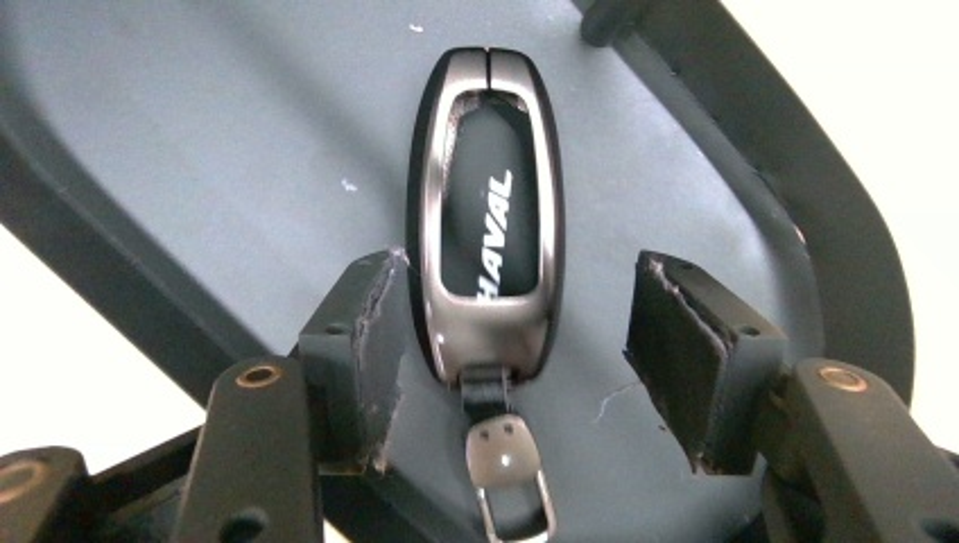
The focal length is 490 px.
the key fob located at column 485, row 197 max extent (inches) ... 3.3
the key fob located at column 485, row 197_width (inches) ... 1.6
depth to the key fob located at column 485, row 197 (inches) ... 5.1
